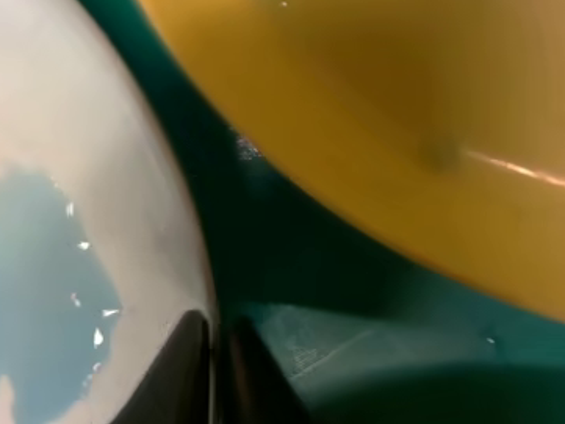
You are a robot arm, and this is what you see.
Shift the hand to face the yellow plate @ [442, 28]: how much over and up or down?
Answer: Right 3.7 cm / up 5.5 cm.
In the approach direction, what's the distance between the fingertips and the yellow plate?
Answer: Roughly 1.2 cm.
